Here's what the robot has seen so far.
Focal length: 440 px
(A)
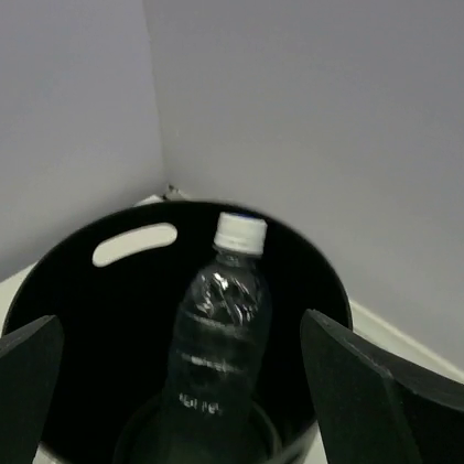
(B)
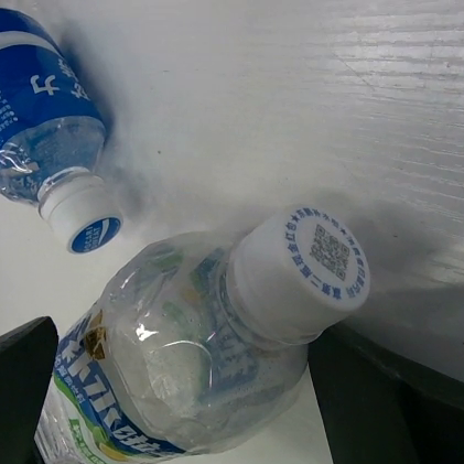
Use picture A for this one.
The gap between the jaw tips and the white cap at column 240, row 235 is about 113 mm.
